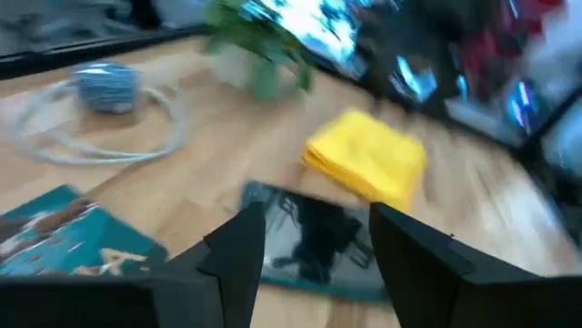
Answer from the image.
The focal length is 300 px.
- Given point (315, 103) and the tablet near (314, 238), return the one farther from the camera.
A. the tablet near (314, 238)
B. point (315, 103)
- B.
- Nearer to camera: point (391, 83), or point (121, 85)?
A. point (391, 83)
B. point (121, 85)
- B.
- how much farther is point (154, 121) compared to point (115, 149)
A. 23mm
B. 15mm
C. 53mm
D. 35mm
- C.
